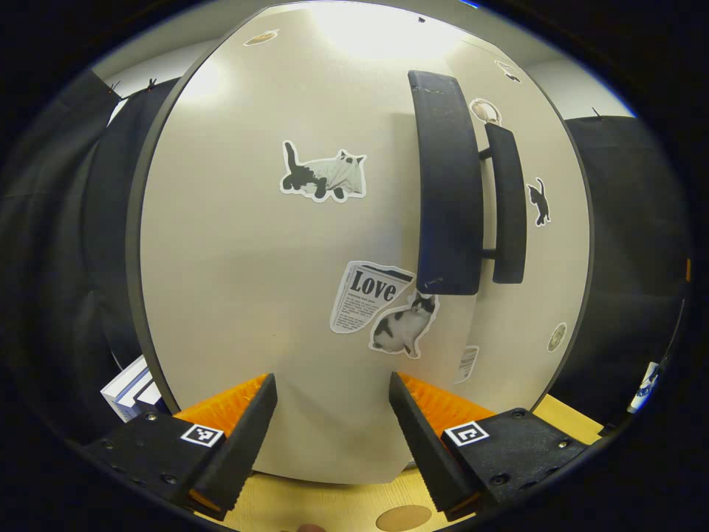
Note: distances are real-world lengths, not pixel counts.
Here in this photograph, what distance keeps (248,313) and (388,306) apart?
0.304ft

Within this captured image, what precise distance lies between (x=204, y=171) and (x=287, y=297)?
0.116 meters

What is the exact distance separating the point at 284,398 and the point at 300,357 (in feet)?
0.162

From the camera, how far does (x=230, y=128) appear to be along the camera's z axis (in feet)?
0.404

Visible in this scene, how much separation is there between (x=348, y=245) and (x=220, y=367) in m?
0.143

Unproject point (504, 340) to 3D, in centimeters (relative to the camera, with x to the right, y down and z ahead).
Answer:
(13.4, 7.3, 16.8)

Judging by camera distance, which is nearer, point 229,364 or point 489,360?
point 229,364

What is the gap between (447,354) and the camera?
161 mm

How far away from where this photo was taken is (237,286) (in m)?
0.139

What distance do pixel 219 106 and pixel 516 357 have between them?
0.357 metres

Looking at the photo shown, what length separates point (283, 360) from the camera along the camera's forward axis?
5.84 inches

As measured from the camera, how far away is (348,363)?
0.153 metres

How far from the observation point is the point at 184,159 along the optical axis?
0.122 m

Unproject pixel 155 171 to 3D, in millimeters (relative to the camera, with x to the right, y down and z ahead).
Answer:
(-152, -86, 120)

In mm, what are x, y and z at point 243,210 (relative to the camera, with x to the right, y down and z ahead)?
(-69, -40, 133)

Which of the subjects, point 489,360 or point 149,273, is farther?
point 489,360

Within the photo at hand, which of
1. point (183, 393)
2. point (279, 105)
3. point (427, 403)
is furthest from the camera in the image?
point (183, 393)

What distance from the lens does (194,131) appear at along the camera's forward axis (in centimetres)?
12.0

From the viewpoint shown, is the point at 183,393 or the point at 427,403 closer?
the point at 427,403

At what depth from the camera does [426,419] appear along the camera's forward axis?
0.281 feet

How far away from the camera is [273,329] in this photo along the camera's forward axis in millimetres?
145

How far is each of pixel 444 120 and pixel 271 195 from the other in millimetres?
118

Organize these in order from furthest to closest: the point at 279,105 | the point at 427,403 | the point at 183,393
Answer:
the point at 183,393
the point at 279,105
the point at 427,403
